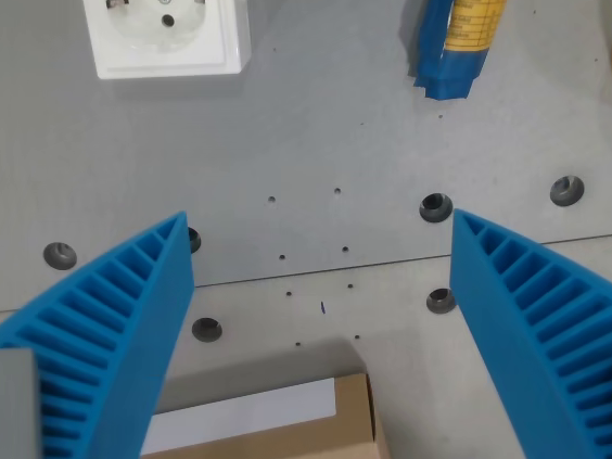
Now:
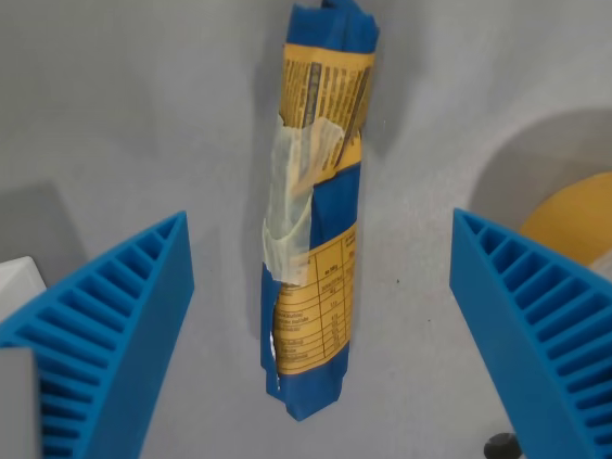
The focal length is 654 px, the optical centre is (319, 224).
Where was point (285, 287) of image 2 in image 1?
out of view
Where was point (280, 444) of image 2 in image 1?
[390, 150]
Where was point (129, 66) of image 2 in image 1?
out of view
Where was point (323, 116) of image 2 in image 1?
out of view
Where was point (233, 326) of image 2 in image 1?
[387, 25]
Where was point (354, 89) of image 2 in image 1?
out of view
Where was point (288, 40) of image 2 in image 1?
out of view
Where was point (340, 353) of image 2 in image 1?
[484, 51]
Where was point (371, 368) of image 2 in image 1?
[487, 92]
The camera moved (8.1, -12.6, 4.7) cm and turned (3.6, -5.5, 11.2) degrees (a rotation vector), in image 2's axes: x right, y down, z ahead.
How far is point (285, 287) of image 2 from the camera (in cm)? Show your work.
Match in image 1: out of view, so can't triangulate
Depth by eye ≈ 22.5 cm
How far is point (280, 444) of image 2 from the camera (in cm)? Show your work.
Match in image 1: (390, 150)
Lens distortion: small
Corrected for the turn = (390, 150) rotated by (-3.6, 5.5, -11.2) degrees = (441, 172)
Parallax in y = 172 - 444 = -272 px
Pixels from centre = 172 - 224 = -52 px
Depth = (focal length · move down - pixels from centre · move ahead) / parallax = (654 · (-12.6) - (-52) · 4.7) / (-272) = (-8240.4 - (-244.4)) / (-272) = -7996 / (-272) = 29.4 cm
